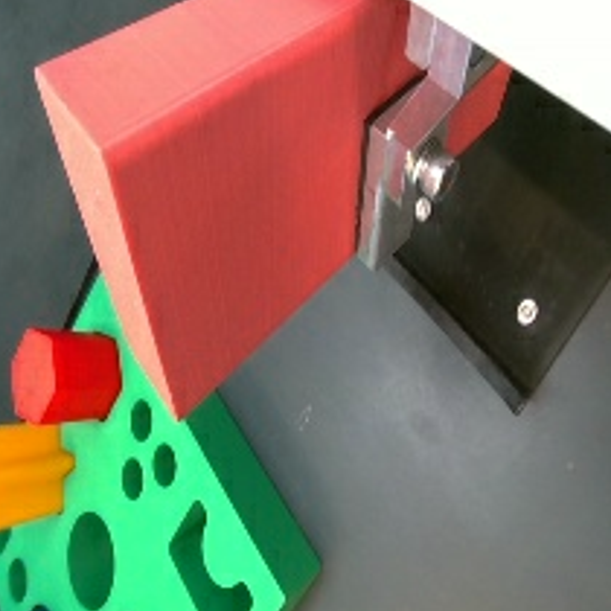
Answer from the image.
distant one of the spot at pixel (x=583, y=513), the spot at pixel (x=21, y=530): spot at pixel (x=21, y=530)
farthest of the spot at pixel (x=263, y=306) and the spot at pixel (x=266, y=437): spot at pixel (x=266, y=437)
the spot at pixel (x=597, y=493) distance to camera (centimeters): 23
